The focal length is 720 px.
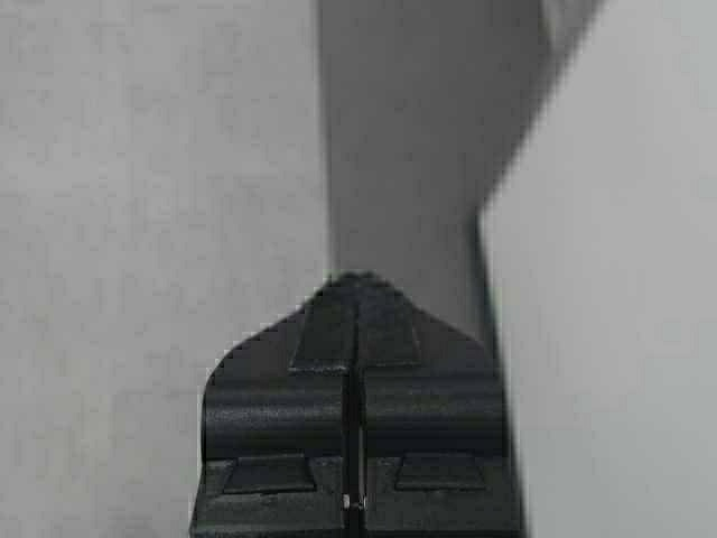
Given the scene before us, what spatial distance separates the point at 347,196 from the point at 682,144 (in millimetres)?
805

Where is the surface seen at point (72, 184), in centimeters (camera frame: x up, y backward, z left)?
(11.9, -126.6, 55.8)

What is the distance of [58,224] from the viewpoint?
4.046ft

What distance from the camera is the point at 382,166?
137.1 centimetres

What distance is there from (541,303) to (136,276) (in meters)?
0.70

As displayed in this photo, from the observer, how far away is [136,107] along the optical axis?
1347mm

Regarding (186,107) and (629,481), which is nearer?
(629,481)

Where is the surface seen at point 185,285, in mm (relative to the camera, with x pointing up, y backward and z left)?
(-57, -1225, 346)

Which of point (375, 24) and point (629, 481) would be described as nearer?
point (629, 481)

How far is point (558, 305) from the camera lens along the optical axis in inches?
33.18

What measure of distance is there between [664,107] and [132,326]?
0.90 meters

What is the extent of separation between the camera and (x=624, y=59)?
0.69 metres

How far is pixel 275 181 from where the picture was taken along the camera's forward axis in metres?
1.33

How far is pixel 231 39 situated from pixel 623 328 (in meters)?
1.05

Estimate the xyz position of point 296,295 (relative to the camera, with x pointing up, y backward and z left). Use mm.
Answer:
(-75, -1243, 160)

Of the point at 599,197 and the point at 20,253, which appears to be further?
the point at 20,253

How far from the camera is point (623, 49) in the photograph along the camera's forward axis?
68.7cm

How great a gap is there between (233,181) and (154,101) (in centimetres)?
22.7

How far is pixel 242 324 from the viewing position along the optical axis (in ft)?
3.98

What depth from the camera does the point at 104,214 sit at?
1.25m

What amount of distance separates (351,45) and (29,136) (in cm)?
63.4
